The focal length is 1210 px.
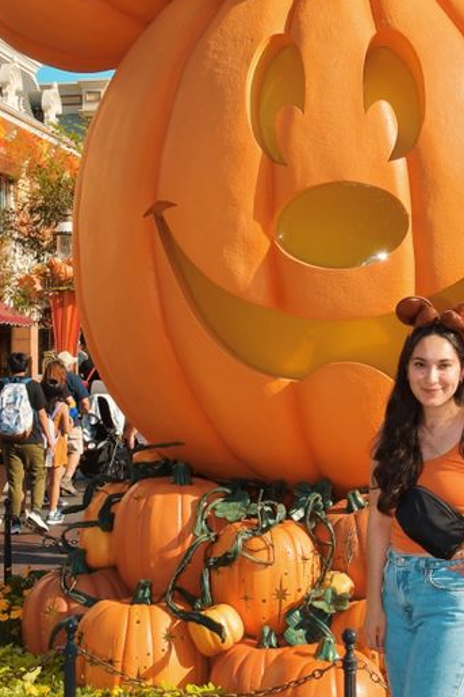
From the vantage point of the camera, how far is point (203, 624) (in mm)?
4600

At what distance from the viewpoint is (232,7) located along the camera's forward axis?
4789 millimetres

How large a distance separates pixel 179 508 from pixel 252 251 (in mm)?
1080

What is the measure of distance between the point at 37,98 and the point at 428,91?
3202 centimetres

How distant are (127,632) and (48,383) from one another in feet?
21.3

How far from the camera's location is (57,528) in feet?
36.1

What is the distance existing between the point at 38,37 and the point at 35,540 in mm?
5735

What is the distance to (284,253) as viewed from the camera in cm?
461

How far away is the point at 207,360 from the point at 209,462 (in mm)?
629

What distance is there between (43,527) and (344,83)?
5360mm

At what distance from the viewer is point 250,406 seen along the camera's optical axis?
4.84 meters

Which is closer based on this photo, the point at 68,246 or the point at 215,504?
the point at 215,504

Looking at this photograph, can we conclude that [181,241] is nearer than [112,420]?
Yes

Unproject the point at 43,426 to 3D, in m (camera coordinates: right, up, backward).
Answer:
(-1.62, -0.67, -10.67)

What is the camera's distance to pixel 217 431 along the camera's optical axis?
5131mm

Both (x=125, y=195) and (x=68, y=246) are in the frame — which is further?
(x=68, y=246)

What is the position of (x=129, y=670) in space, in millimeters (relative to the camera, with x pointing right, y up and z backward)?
(-380, -1199, -4648)

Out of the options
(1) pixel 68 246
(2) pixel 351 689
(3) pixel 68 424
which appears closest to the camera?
(2) pixel 351 689

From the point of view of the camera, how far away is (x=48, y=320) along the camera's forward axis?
2806 centimetres

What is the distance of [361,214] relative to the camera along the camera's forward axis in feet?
15.5

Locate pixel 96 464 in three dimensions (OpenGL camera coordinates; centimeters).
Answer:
(-148, -126, -1350)

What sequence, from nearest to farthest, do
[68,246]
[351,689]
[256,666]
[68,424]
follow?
[351,689] → [256,666] → [68,424] → [68,246]

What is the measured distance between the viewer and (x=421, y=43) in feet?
15.0
